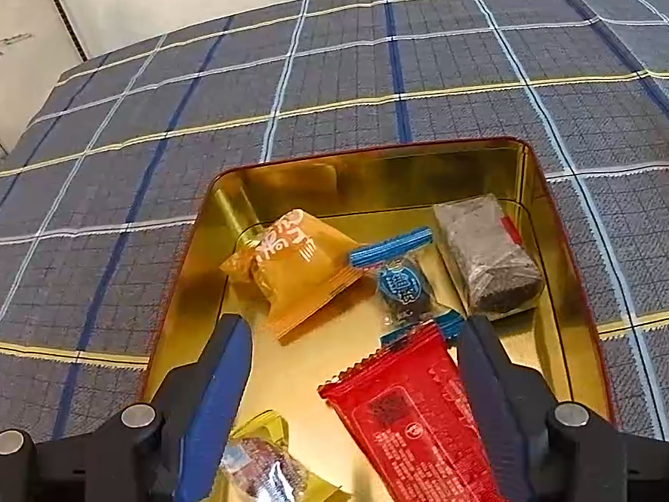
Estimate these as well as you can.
For the orange-yellow packet located at 297,267 to reach the location of the dark bar located at 490,256, what distances along the camera's left/right, up/down and forward/back are needed? 9.1 centimeters to the right; 0.7 centimeters up; 1.8 centimeters back.
With the gripper camera view in mind, would the dark bar be wider than 1 centimeter? Yes.
Which horizontal direction does the orange-yellow packet located at 297,267 take toward the blue candy located at 403,286 in this image, right or left? Right.
On screen, must the gold tin located at 573,275 move down or up to reach the red packet located at 433,456? Down.
Which horizontal direction does the gold tin located at 573,275 take toward the blue candy located at 403,286 in this image, right or left? Left.
Which way, left or right, should the small yellow-wrapped candy located at 275,478 be dragged across the image to reach the dark bar? Right.
Would a person carrying the gold tin located at 573,275 over to the red packet located at 433,456 have to move it toward the right or the left side of the photo? Left.
If the robot picked up the blue candy located at 403,286 and carried it over to the red packet located at 433,456, would it move up or down in the image? Down.
